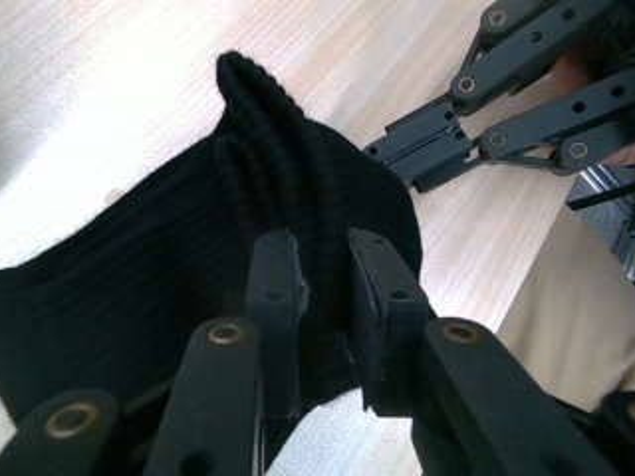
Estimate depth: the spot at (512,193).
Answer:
8.5 inches.
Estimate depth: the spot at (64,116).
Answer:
5.2 inches.
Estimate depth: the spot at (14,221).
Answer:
4.8 inches.
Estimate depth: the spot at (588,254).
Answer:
13.3 inches.
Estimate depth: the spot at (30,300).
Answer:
3.7 inches.
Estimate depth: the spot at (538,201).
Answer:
8.7 inches.
